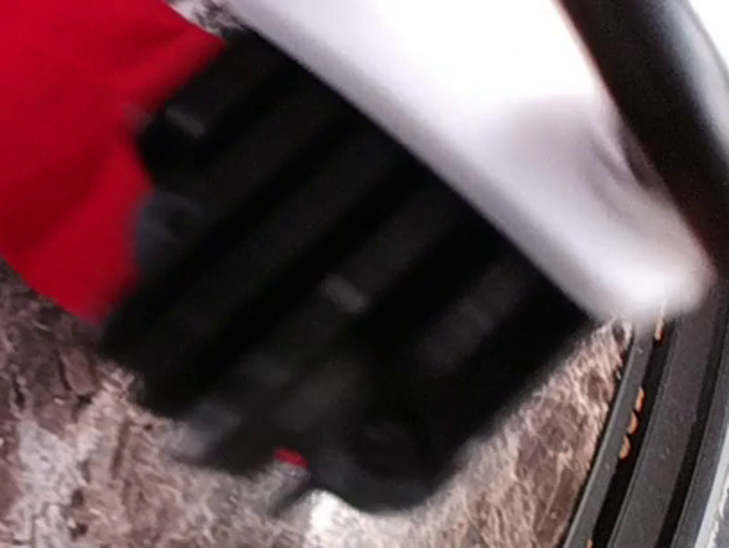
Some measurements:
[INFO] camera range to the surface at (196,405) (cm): 3.2
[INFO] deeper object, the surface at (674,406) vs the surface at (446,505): surface at (674,406)
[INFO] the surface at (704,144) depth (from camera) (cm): 2.7
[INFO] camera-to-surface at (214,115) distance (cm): 3.6
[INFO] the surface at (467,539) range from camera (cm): 14.9
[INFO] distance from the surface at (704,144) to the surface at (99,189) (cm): 12.9
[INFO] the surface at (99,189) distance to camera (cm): 13.0
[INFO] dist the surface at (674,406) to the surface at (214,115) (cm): 20.0
